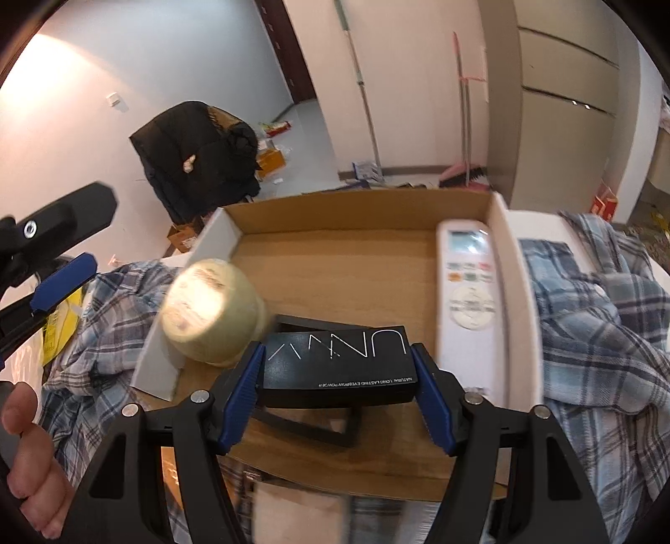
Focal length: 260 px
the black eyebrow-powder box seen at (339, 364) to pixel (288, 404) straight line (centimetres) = 2.9
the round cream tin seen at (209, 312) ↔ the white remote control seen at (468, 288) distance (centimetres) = 15.7
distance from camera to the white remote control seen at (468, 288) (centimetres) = 14.0
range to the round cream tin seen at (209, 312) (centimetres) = 14.1
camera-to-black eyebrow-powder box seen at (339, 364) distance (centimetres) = 10.3
